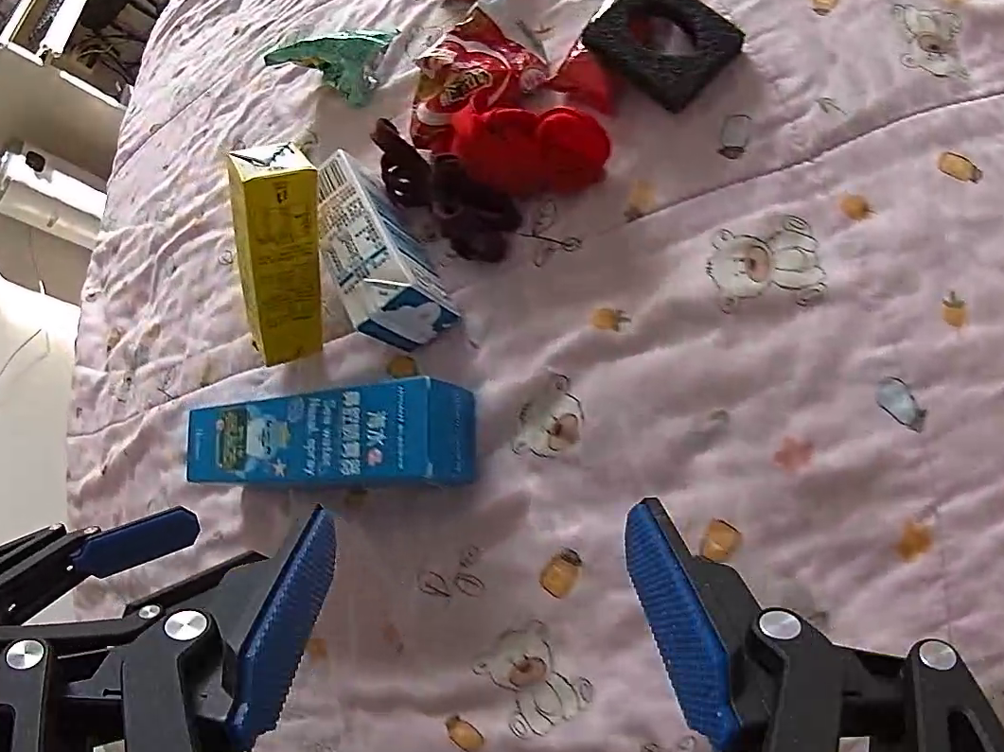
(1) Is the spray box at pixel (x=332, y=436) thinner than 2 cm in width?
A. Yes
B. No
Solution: B
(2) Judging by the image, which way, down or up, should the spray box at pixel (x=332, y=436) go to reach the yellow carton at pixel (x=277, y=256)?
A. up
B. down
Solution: A
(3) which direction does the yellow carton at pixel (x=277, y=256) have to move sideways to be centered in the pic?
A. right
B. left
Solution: A
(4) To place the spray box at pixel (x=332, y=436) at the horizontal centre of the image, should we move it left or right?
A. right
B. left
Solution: A
